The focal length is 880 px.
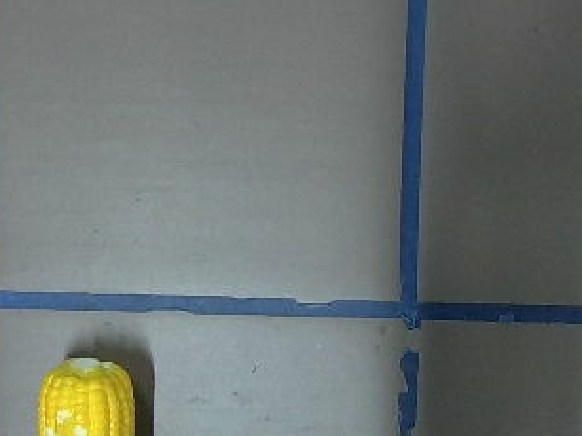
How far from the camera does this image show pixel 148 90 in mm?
478

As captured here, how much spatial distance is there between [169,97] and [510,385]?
24.5 cm

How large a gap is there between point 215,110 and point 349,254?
0.350ft

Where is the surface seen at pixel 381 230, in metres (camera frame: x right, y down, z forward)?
(0.050, 0.007, 0.477)

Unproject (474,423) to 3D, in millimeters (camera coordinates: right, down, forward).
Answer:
(103, 115, 485)

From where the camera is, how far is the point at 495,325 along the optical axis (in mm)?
478

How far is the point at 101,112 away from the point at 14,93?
0.049m

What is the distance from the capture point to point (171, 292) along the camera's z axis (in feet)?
1.608

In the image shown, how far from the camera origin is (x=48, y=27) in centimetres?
47.9

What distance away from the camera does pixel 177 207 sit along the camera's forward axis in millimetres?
484

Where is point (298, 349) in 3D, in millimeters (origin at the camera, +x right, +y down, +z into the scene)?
(4, 73, 488)

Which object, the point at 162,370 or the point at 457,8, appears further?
the point at 162,370

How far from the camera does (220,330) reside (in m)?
0.490

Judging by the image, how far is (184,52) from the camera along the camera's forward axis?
0.475 m

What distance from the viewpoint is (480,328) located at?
1.571 feet

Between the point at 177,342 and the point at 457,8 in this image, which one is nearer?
the point at 457,8

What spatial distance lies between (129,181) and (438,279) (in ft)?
0.582

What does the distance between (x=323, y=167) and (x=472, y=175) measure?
0.264 ft

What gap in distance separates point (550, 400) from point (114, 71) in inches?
11.77

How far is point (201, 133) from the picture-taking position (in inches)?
18.85
